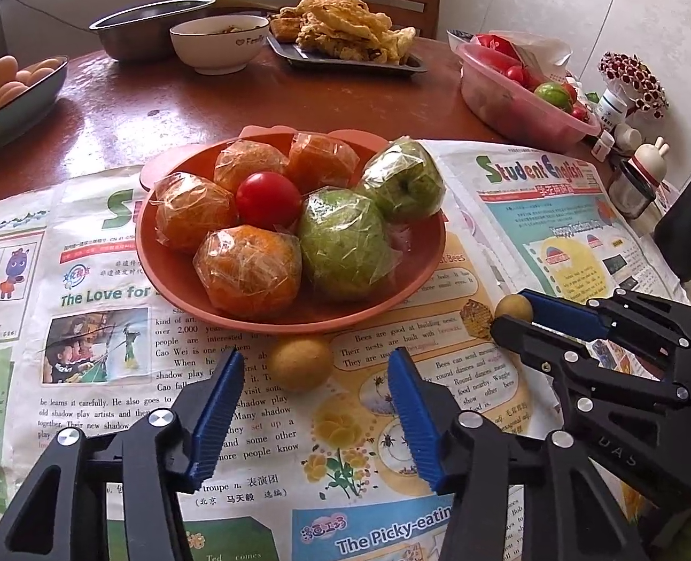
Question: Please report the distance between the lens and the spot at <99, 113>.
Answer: Its depth is about 23.1 centimeters.

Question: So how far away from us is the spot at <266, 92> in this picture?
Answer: Looks like 28.3 centimeters.

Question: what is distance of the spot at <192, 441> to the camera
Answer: I'd say 6.7 centimeters.

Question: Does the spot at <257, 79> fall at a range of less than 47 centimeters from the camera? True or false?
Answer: true

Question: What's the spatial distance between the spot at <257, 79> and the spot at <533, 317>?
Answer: They're about 33.8 centimeters apart.

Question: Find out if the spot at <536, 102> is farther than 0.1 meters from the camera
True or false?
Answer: true

